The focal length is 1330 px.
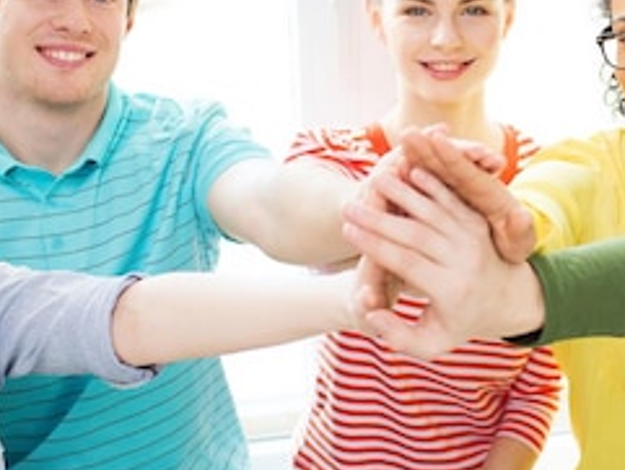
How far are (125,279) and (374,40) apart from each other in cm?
83

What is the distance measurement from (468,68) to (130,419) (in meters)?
0.63

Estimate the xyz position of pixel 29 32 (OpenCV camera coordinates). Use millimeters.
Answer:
(-345, -249, 1672)

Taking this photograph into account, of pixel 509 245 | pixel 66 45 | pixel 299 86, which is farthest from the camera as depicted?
pixel 299 86

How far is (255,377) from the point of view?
2430 mm

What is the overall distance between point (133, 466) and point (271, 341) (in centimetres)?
40

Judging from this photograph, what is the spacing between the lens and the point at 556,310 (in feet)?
4.09

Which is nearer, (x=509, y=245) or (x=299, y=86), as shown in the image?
(x=509, y=245)

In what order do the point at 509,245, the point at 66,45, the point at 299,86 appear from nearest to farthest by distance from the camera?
1. the point at 509,245
2. the point at 66,45
3. the point at 299,86

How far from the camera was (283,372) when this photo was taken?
7.96 ft

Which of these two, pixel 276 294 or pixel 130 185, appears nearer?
pixel 276 294

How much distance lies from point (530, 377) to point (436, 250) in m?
0.63

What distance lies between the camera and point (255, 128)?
232 cm

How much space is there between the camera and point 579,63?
7.70ft

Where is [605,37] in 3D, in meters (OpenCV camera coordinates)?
(0.37, -0.25, 1.66)

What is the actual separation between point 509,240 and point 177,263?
0.61 m

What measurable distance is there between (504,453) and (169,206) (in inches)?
21.7

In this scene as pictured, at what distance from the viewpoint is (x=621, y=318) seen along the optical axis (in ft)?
4.11

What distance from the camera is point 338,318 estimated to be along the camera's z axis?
1.40 metres

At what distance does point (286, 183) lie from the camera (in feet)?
5.06

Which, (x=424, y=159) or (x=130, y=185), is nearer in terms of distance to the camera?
(x=424, y=159)

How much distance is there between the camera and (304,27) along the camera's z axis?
86.0 inches

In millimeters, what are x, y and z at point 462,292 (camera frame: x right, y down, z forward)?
(140, 53, 1240)
